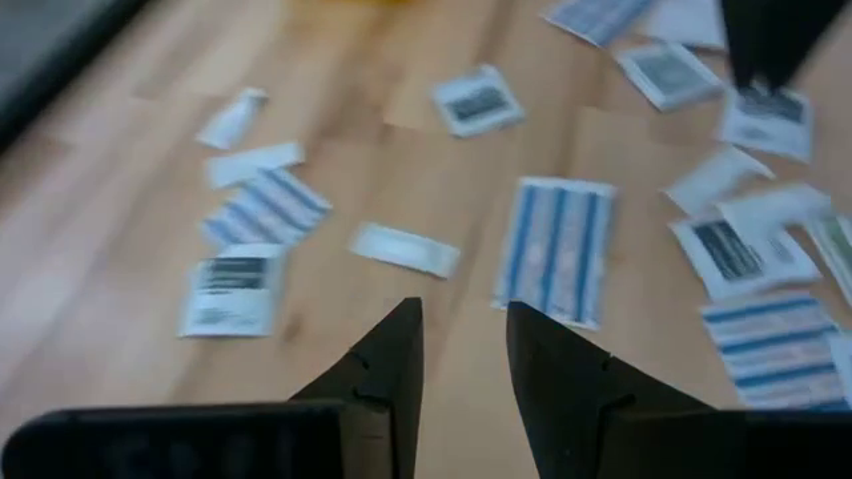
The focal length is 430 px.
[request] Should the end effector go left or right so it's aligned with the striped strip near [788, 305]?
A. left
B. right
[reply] B.
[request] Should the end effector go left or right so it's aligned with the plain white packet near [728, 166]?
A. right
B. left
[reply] A.
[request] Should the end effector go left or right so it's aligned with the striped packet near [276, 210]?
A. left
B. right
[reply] A.
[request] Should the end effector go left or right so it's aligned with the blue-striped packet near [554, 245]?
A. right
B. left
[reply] A.
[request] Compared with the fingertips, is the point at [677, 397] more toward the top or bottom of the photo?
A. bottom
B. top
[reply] A.
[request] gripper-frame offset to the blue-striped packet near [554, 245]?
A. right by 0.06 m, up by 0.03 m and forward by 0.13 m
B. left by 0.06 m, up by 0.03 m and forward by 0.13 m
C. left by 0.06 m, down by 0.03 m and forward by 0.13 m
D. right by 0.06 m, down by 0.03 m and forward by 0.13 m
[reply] D.
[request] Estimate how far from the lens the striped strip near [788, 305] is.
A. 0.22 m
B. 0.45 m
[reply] A.
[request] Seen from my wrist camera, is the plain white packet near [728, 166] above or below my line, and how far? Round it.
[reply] up by 0.01 m
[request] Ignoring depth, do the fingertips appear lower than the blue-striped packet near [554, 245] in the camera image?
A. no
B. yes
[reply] B.
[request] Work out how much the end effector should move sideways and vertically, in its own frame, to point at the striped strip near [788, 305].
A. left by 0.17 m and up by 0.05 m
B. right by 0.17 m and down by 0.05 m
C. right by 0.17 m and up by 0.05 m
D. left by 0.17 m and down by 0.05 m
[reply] B.
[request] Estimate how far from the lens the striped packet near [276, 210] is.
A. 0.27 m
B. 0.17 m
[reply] A.
